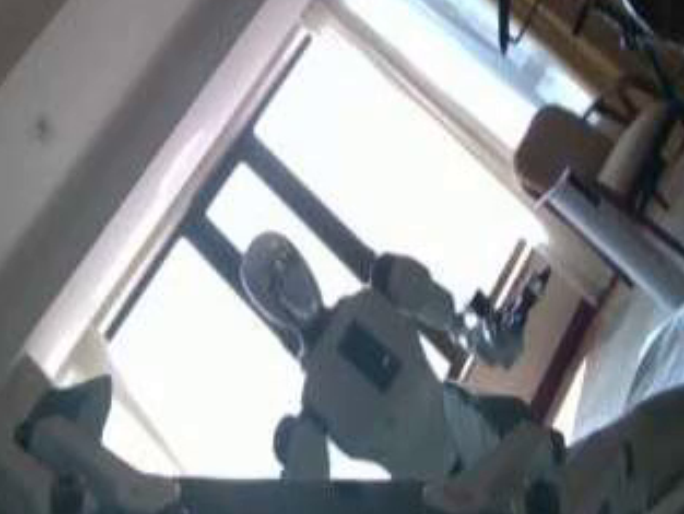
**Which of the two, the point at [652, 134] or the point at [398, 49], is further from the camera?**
The point at [398, 49].

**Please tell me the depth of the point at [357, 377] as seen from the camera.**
1.76 meters.

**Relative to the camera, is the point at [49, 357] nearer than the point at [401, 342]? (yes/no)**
No.

